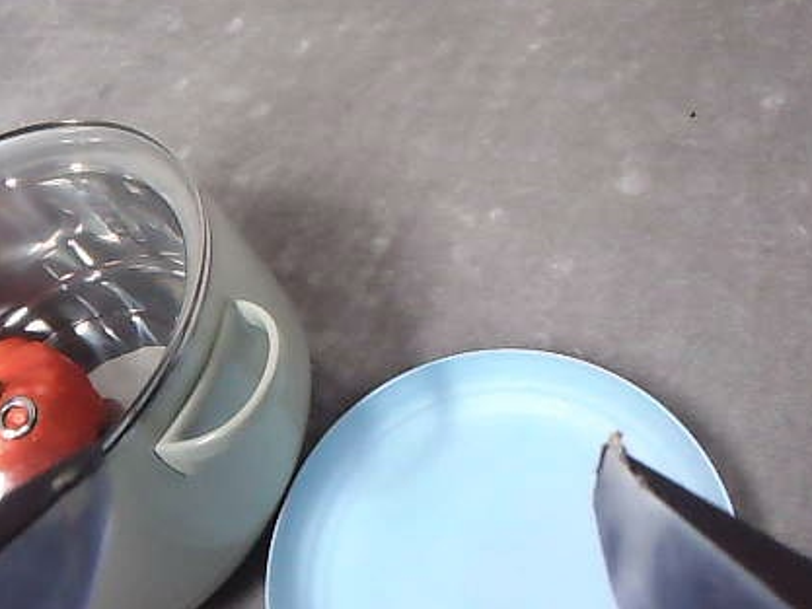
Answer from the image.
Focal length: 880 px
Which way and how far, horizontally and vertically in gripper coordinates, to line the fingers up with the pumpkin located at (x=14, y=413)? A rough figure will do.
Left: 144 millimetres, down: 108 millimetres
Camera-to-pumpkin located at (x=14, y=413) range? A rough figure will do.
374 millimetres
